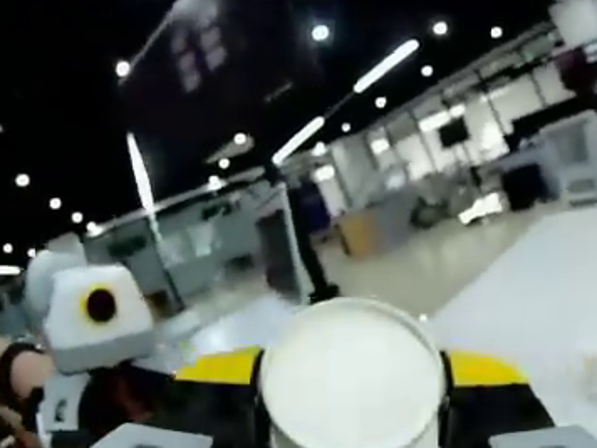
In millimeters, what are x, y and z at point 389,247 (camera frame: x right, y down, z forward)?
(1429, 380, 5470)

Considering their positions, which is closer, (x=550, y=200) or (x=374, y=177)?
(x=550, y=200)

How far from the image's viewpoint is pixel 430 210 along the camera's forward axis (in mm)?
5532

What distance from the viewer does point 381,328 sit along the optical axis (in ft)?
0.335

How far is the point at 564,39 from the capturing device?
3.362 m

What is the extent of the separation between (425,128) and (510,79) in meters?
1.740

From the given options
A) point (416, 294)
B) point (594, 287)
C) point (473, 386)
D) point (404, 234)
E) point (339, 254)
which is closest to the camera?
point (473, 386)

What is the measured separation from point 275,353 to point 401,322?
0.039 m

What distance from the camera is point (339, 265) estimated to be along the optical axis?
237.60 inches

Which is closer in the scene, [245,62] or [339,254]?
[245,62]

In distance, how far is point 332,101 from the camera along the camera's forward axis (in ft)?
18.799

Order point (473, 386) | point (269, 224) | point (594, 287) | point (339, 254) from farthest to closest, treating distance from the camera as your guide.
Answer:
point (339, 254)
point (269, 224)
point (594, 287)
point (473, 386)

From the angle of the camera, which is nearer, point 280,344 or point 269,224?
point 280,344

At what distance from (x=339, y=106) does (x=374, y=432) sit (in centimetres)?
606.7

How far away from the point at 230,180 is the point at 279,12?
6.166 meters

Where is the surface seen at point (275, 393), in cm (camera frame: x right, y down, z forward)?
(-0.7, 4.5, 8.8)

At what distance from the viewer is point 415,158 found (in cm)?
567.9

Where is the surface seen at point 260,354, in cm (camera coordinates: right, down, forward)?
(-1.3, 4.1, 10.6)

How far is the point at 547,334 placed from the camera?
1.463 feet

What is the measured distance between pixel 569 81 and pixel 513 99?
3.323m

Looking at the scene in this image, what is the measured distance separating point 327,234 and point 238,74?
5.630 m

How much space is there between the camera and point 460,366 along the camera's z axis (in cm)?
9.4

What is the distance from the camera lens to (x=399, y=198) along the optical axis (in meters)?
5.603
